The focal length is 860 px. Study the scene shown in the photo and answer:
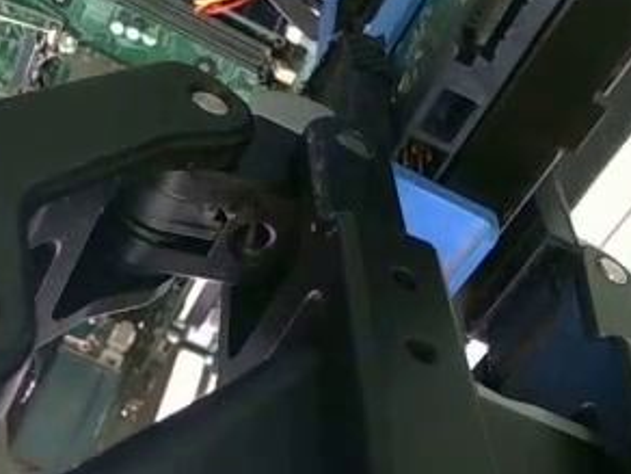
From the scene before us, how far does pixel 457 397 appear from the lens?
77 millimetres

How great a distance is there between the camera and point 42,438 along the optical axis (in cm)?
42.9

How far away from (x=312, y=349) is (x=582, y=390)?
0.123 ft

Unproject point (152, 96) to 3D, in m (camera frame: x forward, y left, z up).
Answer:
(0.104, 0.019, 0.017)

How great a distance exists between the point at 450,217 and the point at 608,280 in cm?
2.4

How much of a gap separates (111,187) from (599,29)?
0.07m

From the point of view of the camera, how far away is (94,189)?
9.1 centimetres

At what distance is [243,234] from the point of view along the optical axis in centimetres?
11.2

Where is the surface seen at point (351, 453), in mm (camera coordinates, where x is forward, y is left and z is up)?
(71, -3, -17)

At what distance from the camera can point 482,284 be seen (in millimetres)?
136

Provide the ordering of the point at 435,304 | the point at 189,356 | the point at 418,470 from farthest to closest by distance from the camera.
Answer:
the point at 189,356, the point at 435,304, the point at 418,470

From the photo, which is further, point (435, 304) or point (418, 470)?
point (435, 304)

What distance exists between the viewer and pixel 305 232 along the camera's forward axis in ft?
0.35

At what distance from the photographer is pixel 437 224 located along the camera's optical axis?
4.88 inches

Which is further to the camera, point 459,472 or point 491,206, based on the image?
point 491,206

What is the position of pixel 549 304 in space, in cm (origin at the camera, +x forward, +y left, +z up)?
(12.2, -3.4, -1.0)

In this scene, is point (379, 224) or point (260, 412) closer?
point (260, 412)

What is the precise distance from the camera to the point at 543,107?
125 mm

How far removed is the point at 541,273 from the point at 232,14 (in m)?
0.28

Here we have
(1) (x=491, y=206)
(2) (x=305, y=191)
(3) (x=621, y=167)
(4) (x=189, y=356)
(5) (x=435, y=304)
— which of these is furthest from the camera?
(4) (x=189, y=356)

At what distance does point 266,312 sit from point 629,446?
0.05 m

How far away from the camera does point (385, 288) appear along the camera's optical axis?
0.09 m

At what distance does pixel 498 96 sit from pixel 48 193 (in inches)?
2.74
